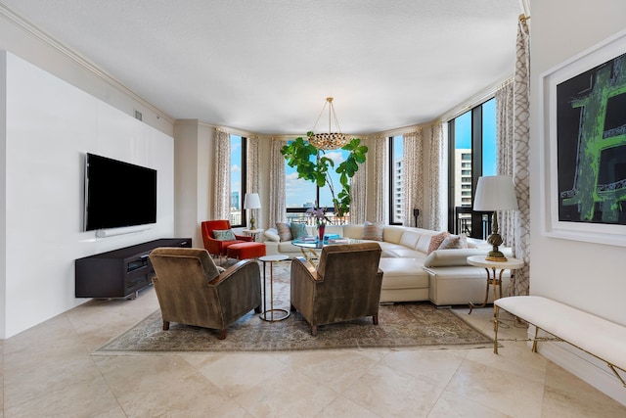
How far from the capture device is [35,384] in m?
1.88

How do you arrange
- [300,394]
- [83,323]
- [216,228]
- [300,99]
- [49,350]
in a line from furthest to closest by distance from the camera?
[216,228] > [300,99] > [83,323] > [49,350] > [300,394]

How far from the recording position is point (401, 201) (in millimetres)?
6926

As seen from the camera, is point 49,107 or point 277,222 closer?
point 49,107

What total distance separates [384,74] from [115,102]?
391cm

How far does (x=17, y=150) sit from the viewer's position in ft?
8.39

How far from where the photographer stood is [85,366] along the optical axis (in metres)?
2.09

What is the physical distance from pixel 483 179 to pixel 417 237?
2610mm

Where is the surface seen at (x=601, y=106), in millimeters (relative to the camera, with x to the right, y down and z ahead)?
(1795, -640, 1805)

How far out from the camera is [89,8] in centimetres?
263

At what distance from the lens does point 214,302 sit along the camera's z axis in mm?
2467

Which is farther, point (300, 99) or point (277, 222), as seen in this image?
point (277, 222)

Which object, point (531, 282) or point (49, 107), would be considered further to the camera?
point (49, 107)

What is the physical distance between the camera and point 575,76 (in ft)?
6.48

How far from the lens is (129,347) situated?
2389 millimetres

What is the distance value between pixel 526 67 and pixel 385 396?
316cm

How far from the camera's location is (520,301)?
6.79 ft

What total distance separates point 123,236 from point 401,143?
19.3ft

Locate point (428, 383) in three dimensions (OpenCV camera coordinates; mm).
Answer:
(754, 1132, 1884)

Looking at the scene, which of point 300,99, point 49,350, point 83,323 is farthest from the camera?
point 300,99

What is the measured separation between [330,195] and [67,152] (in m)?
5.39

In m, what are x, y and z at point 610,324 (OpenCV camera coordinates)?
(1.71, 0.66, 1.67)

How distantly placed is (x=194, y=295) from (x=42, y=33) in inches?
125
